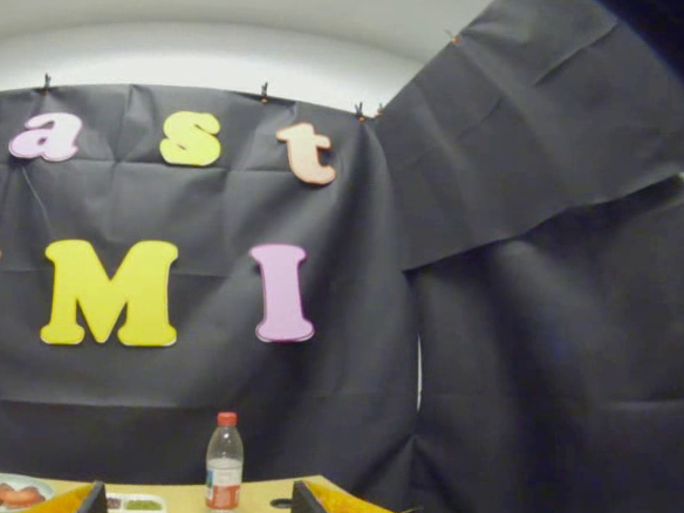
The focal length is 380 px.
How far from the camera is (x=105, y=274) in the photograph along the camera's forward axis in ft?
2.718

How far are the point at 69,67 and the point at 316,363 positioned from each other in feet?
4.940

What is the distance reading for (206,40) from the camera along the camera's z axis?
4.455ft

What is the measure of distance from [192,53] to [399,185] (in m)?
1.024

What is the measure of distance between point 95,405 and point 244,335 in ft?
1.449

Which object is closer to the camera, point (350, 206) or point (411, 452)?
point (411, 452)

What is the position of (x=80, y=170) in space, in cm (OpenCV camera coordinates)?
(-72.1, -32.8, 88.4)

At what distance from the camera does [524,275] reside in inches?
33.05

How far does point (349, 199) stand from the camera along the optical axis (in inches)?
49.14

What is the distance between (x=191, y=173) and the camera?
1.057 meters

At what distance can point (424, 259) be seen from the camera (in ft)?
3.859

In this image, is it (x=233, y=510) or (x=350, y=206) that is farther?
(x=350, y=206)

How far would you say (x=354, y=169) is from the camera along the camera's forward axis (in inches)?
51.57

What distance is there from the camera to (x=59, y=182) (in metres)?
0.840

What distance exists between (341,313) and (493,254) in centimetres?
49.1

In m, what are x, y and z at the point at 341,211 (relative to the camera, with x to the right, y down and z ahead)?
(0.004, -0.164, 1.209)

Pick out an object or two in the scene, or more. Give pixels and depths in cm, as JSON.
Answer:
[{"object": "small dish", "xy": [138, 508], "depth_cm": 42.3}]

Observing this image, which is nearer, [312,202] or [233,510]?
[233,510]
